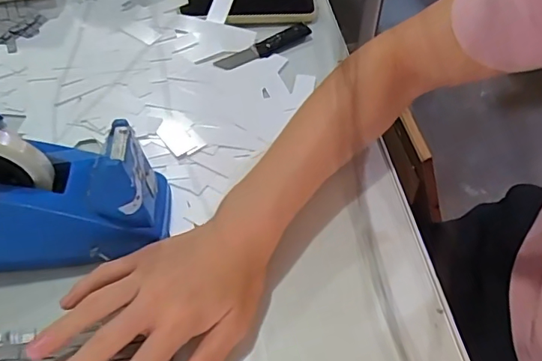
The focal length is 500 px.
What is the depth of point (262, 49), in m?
0.557
